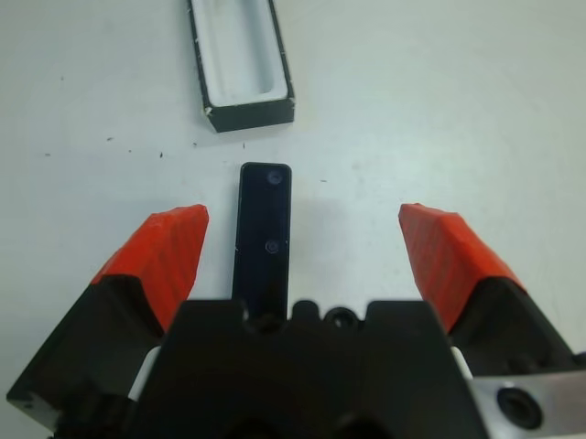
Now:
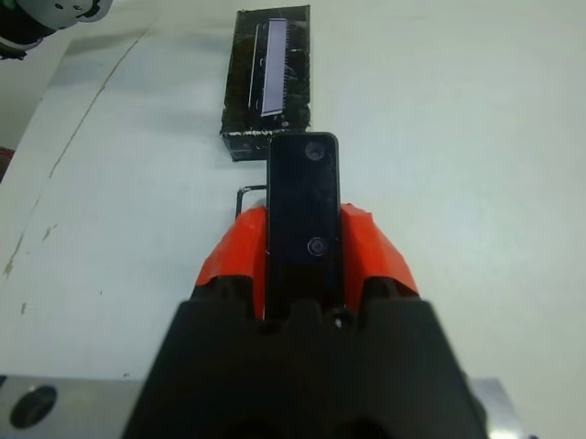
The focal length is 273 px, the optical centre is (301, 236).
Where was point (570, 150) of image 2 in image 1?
out of view
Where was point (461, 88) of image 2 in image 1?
out of view
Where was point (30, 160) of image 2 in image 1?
out of view
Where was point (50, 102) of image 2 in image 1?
out of view
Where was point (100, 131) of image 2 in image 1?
out of view
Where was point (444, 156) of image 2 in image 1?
out of view
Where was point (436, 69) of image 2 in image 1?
out of view
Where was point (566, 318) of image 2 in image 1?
[462, 53]
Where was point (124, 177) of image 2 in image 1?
out of view
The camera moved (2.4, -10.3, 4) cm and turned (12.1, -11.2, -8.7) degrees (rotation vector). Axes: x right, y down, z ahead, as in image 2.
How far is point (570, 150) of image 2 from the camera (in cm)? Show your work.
Match in image 1: out of view, so can't triangulate
Estimated depth: about 15.9 cm
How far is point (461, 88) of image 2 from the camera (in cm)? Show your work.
Match in image 1: out of view, so can't triangulate
Estimated depth: about 18.3 cm
